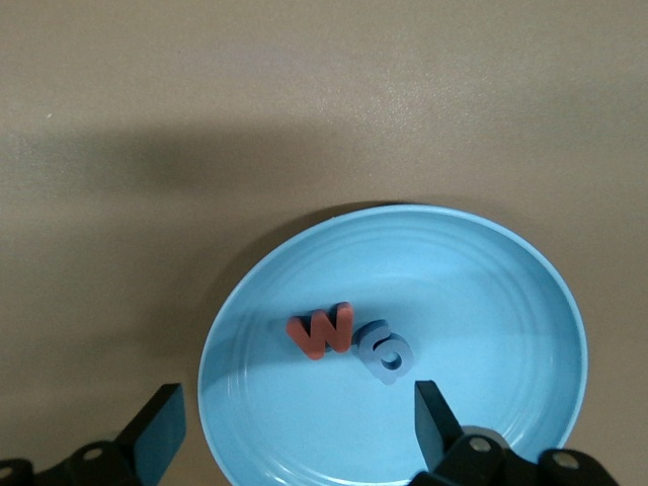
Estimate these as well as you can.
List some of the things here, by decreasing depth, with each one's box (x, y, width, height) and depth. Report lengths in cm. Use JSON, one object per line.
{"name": "blue plate", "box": [198, 206, 389, 280], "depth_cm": 21.1}
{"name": "blue foam number", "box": [356, 320, 58, 65], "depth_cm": 20.4}
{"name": "red foam letter", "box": [286, 303, 67, 57], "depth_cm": 20.0}

